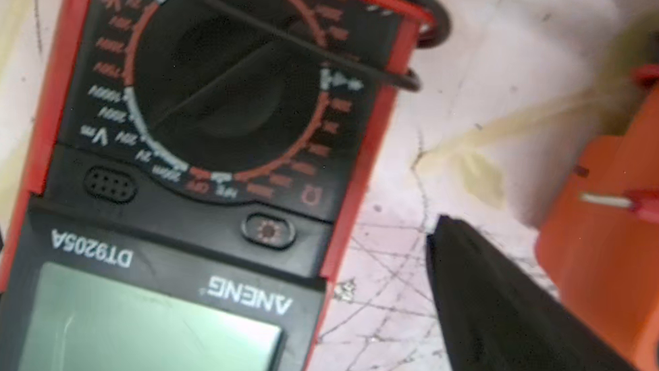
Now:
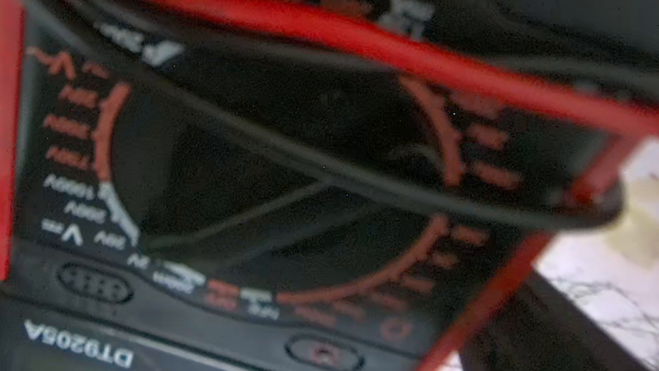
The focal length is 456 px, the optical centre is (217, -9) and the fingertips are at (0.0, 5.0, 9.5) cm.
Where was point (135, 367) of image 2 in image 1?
[133, 266]
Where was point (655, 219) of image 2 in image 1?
[490, 162]
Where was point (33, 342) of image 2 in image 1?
[56, 251]
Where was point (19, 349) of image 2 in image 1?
[45, 263]
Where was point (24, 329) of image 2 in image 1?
[51, 239]
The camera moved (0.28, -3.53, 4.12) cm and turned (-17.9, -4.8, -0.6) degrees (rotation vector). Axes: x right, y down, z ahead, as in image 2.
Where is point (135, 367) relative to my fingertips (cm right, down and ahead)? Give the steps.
Same point in image 1: (133, 266)
Lens distortion: small
With the camera's turn undone = (133, 266) rotated by (17.9, 4.8, 0.6) degrees = (178, 95)
Parallax in y = 95 − 367 = -272 px
Pixels from centre = 95 − (-9) = 104 px
Depth = (focal length × move down − pixels from centre × move ahead) ÷ parallax = (456 × (-3.53) − 104 × 4.12) ÷ (-272) = (-1609.68 − 428.48) ÷ (-272) = -2038.16 ÷ (-272) = 7.5 cm
Right of the camera ≈ -1.3 cm
Down from the camera ≈ 5.8 cm
From the fingertips = (right, down, depth) − fingertips = (-1.3, 5.8, 7.5) − (0.0, 5.0, 9.5) = (-1.3, 0.8, -2.0) cm
Between the fingers? yes
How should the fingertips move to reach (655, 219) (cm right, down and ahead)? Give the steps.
Same point in image 1: (490, 162)
Lens distortion: small
With the camera's turn undone = (490, 162) rotated by (17.9, 4.8, 0.6) degrees = (523, 20)
Parallax in y = 20 − 219 = -199 px
Pixels from centre = 20 − (-9) = 29 px
Depth = (focal length × move down − pixels from centre × move ahead) ÷ parallax = (456 × (-3.53) − 29 × 4.12) ÷ (-199) = (-1609.68 − 119.48) ÷ (-199) = -1729.16 ÷ (-199) = 8.7 cm
Right of the camera ≈ 8.4 cm
Down from the camera ≈ 4.1 cm
From the fingertips = (right, down, depth) − fingertips = (8.4, 4.1, 8.7) − (0.0, 5.0, 9.5) = (8.4, -0.9, -0.8) cm
Between the fingers? no
